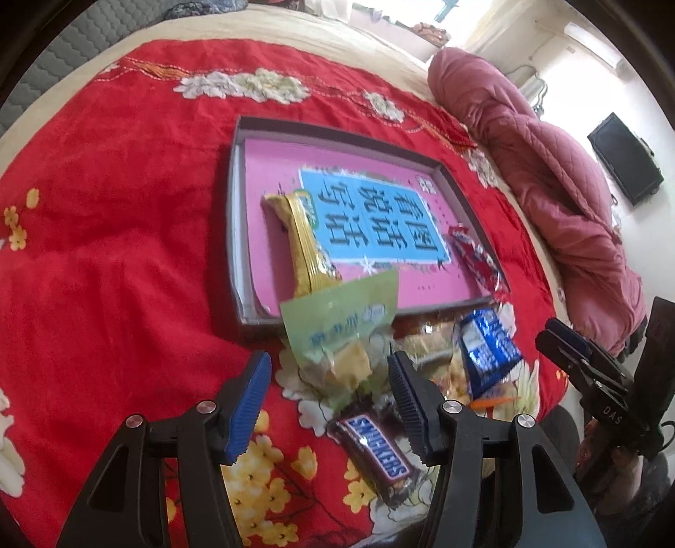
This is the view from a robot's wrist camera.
Order the point at [219, 229] and the point at [433, 130] by distance to the camera: which is closest?

The point at [219, 229]

camera to the point at [198, 301] distance pls
In meters, please.

0.158 m

Which is nearest the camera out of the point at [254, 447] and the point at [393, 103]?

The point at [254, 447]

Looking at this photo, is the point at [271, 505] farther from the camera than the point at [403, 307]?

Nope

